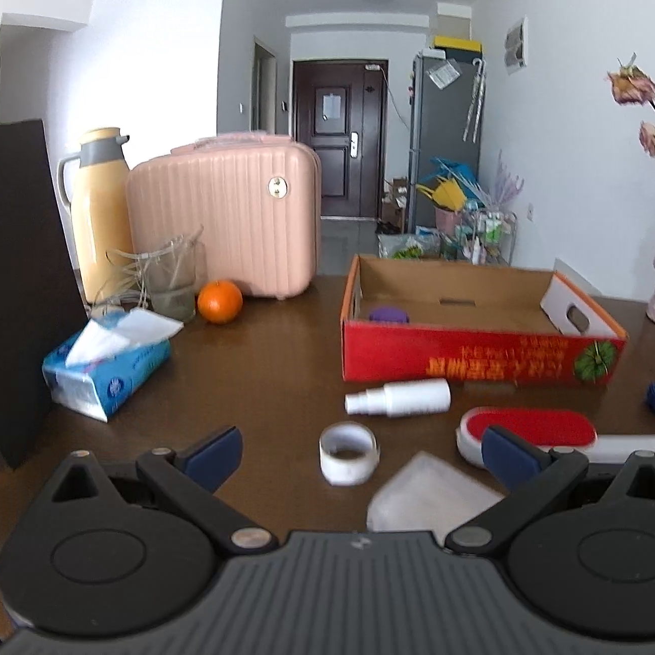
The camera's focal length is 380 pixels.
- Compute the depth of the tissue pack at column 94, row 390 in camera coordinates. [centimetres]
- About 28.9 cm.
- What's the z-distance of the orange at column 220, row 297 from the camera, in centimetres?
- 48.0 cm or so.
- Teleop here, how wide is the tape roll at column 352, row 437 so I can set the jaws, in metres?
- Looks like 0.045 m.
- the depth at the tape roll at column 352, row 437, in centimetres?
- About 29.6 cm.
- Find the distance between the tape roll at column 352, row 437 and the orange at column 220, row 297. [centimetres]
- Roughly 29.2 cm.
